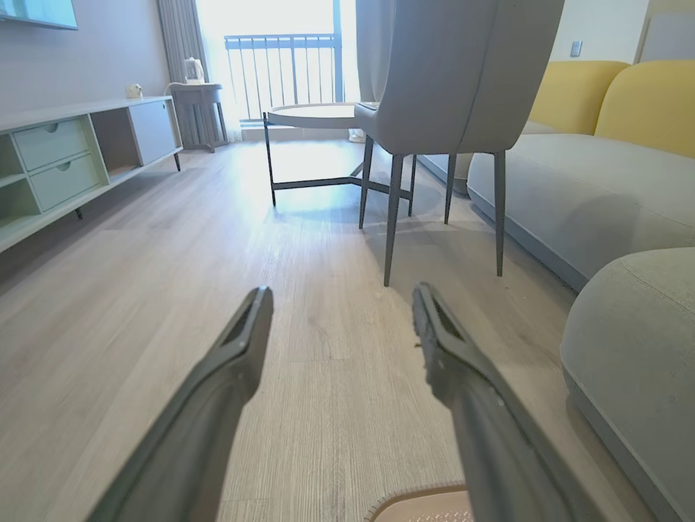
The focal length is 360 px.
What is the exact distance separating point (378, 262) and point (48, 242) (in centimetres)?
145.7

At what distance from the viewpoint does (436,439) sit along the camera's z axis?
26.39 inches

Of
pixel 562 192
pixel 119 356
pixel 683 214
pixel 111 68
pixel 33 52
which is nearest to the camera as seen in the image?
pixel 683 214

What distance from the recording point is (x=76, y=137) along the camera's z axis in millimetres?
1492

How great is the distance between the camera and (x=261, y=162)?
2.765 m

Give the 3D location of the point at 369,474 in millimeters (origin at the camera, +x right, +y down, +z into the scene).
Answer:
(38, 370, 617)

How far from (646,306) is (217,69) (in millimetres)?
3875

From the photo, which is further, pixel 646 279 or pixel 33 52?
pixel 33 52

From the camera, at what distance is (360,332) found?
955 millimetres

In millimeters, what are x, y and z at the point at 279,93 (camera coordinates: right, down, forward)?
(-734, -1817, 3750)

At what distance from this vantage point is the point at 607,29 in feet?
6.620

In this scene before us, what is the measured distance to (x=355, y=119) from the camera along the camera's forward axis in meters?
1.333

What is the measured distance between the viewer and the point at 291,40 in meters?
3.563

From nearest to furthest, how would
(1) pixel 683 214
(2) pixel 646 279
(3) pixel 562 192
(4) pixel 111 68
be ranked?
(2) pixel 646 279, (1) pixel 683 214, (3) pixel 562 192, (4) pixel 111 68

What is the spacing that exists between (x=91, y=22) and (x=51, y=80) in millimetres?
656

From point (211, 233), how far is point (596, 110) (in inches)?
79.44

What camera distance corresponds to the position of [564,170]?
1083mm

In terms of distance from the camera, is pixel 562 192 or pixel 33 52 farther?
pixel 33 52

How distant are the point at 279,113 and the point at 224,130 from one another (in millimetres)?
2156

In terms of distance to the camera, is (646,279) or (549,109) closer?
(646,279)

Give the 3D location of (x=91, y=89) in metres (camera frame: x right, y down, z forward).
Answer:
(-1.615, -1.080, 2.150)

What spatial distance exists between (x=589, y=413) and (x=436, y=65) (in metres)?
0.803

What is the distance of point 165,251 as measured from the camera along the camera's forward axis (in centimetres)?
143.0
